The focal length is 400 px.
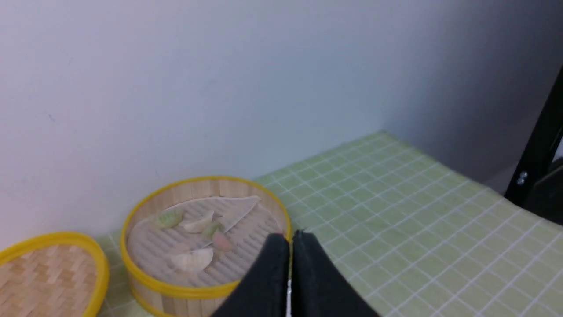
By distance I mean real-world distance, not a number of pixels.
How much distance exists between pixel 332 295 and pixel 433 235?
0.70 m

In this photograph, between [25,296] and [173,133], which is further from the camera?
[173,133]

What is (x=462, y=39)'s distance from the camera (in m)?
1.06

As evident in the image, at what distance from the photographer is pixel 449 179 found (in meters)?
0.88

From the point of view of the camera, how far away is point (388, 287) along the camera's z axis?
61.9 cm

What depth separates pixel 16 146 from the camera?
0.53 metres

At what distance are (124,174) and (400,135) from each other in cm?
75.7

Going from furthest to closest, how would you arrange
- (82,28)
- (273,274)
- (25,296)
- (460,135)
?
(460,135)
(25,296)
(82,28)
(273,274)

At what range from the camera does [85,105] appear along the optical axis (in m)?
0.56

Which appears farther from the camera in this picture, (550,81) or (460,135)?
(550,81)

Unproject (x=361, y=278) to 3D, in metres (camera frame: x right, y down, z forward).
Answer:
(0.123, 0.182, 0.631)

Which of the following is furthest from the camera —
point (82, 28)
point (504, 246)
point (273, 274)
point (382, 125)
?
point (382, 125)

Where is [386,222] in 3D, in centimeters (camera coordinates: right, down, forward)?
(19.3, 11.0, 74.4)

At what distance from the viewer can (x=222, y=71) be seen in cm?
66.1

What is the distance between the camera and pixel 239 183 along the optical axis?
715 millimetres

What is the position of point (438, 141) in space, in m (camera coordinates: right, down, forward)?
(0.495, -0.071, 1.275)

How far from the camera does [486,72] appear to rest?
1.24 meters

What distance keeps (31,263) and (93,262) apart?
4.63 inches

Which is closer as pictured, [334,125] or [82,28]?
[82,28]

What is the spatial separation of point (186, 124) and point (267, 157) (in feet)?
0.70

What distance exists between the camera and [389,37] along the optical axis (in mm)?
876

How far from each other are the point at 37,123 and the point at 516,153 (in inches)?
75.11

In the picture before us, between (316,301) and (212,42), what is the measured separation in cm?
59.6
